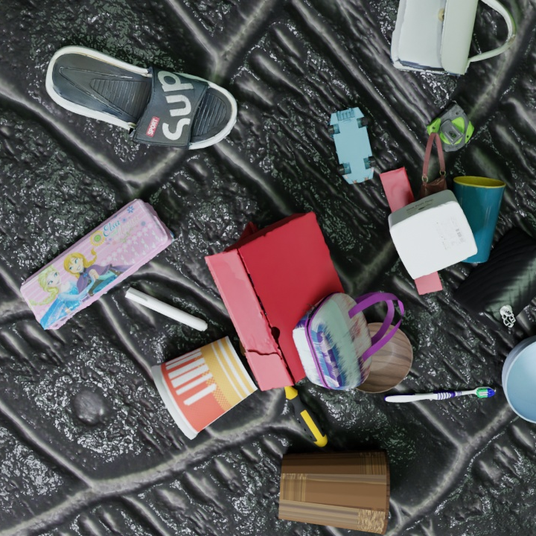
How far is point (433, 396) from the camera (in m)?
1.129
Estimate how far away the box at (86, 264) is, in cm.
101.2
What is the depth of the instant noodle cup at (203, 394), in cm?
103.6
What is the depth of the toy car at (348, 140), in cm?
101.3
